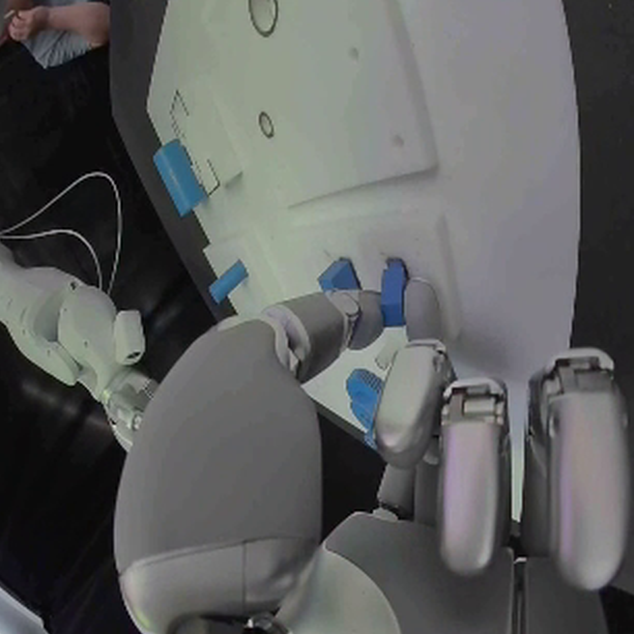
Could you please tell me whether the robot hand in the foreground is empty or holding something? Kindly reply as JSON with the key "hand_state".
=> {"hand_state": "holding something"}
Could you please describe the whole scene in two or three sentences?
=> A grey robotic hand reaches over a pale board, with a blue piece between its thumb and a finger. Several other blue pieces are on or near the board, which also has round holes in it. A white robot arm and a looping white cable are on the left against a dark background, and part of a person can be seen in the top left corner.
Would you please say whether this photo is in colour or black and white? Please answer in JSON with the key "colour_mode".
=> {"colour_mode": "colour"}
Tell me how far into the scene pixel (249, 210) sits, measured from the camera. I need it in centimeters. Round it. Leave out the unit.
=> 23
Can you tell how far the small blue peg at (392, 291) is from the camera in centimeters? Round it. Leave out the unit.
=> 12
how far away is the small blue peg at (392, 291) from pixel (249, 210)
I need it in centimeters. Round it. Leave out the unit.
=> 15
